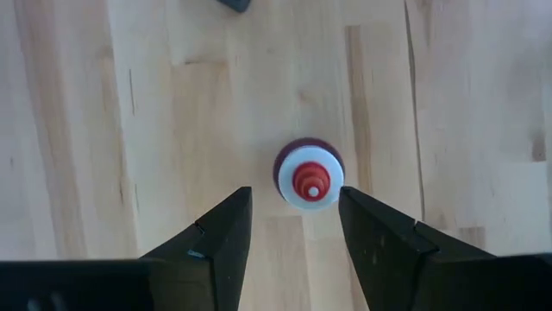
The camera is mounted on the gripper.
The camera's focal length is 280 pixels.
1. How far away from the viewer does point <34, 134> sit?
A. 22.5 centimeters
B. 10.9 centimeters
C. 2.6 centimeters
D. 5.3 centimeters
A
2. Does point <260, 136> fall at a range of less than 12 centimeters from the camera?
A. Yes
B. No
B
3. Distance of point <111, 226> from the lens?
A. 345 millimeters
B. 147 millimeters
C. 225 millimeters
C
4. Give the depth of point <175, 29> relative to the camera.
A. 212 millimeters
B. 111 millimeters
A
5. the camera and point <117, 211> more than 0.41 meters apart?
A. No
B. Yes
A
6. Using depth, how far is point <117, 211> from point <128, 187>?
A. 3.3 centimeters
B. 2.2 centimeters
B
